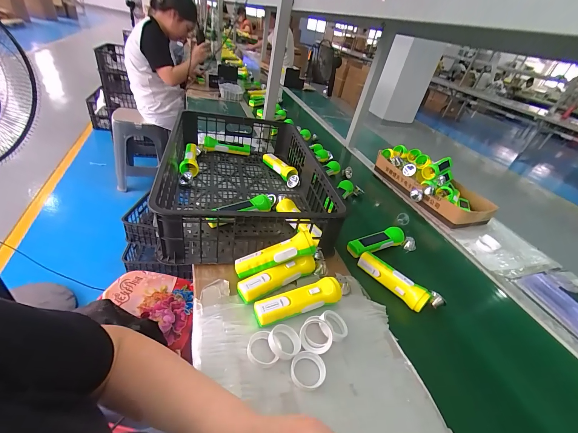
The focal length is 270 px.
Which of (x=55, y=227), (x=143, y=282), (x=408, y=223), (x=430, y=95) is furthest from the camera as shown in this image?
(x=430, y=95)

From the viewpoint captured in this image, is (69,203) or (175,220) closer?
(175,220)

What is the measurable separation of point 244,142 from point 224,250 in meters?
0.419

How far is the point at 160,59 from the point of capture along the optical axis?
0.878 m

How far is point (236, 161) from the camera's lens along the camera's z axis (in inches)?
32.04

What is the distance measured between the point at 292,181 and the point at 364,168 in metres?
0.414

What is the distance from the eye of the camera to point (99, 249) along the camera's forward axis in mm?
1430

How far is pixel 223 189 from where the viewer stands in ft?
2.323

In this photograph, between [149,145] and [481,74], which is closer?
[149,145]

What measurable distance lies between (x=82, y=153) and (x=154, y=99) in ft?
2.272

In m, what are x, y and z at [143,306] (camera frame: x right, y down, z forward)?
(-0.361, 0.223, 0.658)

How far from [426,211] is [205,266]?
66.1 centimetres

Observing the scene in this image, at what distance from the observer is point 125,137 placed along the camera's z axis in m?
1.139

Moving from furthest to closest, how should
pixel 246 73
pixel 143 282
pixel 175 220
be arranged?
pixel 246 73, pixel 143 282, pixel 175 220

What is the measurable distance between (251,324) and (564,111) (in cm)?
259.3

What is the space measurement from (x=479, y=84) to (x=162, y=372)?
2939mm

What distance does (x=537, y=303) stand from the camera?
0.583 m

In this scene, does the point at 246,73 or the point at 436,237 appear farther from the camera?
the point at 246,73

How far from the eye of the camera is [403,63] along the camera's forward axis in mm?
1697

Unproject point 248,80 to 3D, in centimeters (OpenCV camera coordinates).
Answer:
(-18.2, -60.8, 118.4)

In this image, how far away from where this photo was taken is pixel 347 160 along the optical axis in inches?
44.63

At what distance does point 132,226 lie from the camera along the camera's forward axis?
1060 mm

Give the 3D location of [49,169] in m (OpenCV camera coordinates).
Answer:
(-1.424, -0.279, 1.577)
